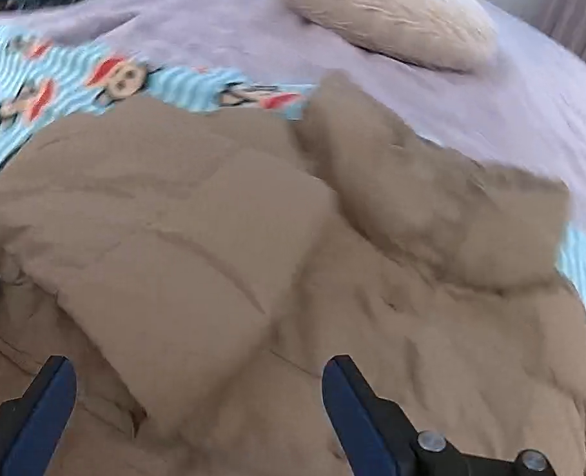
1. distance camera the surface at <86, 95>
13.8 inches.
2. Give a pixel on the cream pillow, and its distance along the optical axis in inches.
<387, 0>, 18.9 inches
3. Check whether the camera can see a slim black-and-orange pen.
No.
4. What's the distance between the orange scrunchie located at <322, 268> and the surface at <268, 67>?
Not in view.
